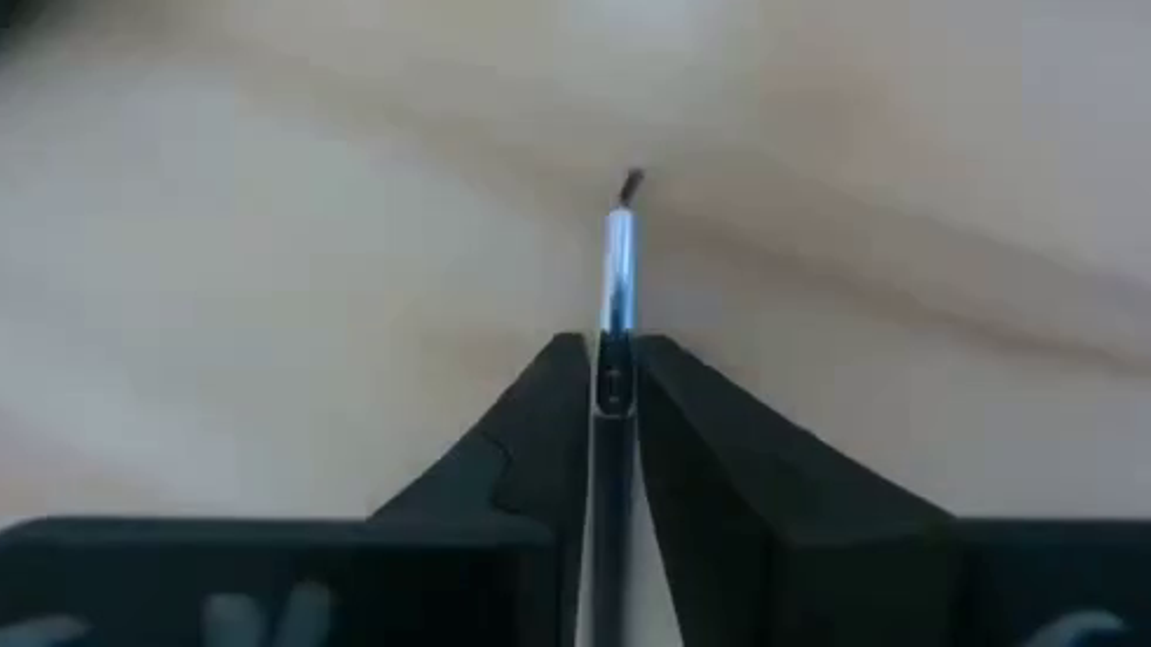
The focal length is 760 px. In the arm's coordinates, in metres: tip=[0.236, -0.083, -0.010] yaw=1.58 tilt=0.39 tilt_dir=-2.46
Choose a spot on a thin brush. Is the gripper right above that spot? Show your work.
Thin brush: pixel (615, 261)
Going straight down, the gripper lands at: (621, 341)
Error right in the image ≈ -0.001 m
Error up in the image ≈ 0.013 m
Image right, in the arm's axes = (cos(yaw), sin(yaw)) = (cos(1.58), sin(1.58)) = (-0.009, 1.000)
Image up, in the arm's axes = (-sin(yaw), cos(yaw)) = (-1.000, -0.009)
Move = error right × image right + error up × image up = -0.001 × (-0.009, 1.000) + 0.013 × (-1.000, -0.009) = (-0.013, -0.001) m
Target = tip + move = (0.236, -0.083) + (-0.013, -0.001) = (0.223, -0.084) m
Length of the move = √((-0.013)² + (-0.001)²) = 0.013 m
Lined up (within 0.02 m)? 0.013 < 0.02, so yes
